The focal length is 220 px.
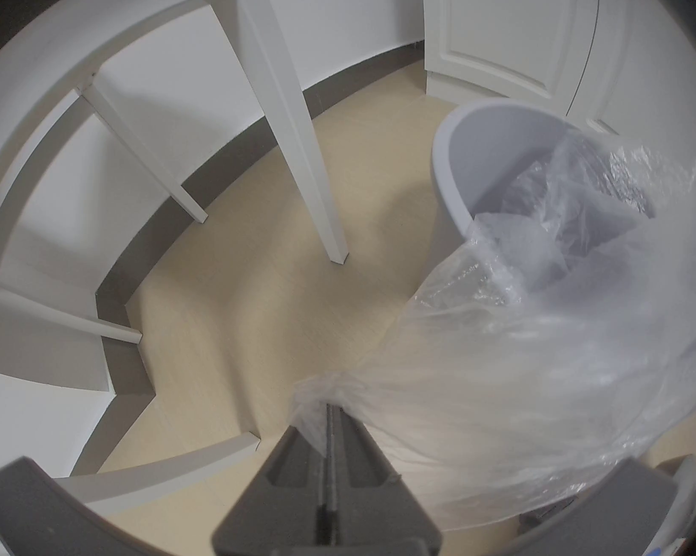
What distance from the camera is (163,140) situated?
315 millimetres

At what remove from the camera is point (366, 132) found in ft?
1.672

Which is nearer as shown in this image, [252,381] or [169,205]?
[252,381]

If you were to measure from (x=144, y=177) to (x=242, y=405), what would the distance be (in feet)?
1.614

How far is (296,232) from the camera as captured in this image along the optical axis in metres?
0.404

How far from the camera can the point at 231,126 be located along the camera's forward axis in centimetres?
41.9

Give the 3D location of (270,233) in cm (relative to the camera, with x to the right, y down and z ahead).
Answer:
(-15.2, -8.9, 41.4)

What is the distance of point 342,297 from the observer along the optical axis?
342mm

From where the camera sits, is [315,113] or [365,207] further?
[315,113]

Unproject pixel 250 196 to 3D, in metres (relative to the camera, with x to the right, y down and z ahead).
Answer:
(-0.226, -0.194, 0.470)

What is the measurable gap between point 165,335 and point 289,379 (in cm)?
30.0

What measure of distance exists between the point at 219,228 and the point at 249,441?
43.2 centimetres

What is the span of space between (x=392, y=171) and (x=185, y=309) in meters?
0.519

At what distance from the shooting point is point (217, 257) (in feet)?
1.352

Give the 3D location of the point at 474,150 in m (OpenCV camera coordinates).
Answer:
(0.115, -0.114, 0.167)

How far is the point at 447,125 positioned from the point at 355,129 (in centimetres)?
49.1

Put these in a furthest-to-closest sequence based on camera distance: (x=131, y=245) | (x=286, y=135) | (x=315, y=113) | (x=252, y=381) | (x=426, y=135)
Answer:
(x=315, y=113) → (x=426, y=135) → (x=131, y=245) → (x=252, y=381) → (x=286, y=135)

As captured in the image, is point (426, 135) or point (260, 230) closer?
point (260, 230)

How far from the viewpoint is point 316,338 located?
12.59 inches

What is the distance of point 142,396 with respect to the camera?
0.275m

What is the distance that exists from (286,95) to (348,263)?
26.2 centimetres

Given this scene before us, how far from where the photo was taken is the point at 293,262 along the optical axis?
0.378 meters

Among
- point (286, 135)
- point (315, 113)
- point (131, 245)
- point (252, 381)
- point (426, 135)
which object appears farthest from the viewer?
point (315, 113)
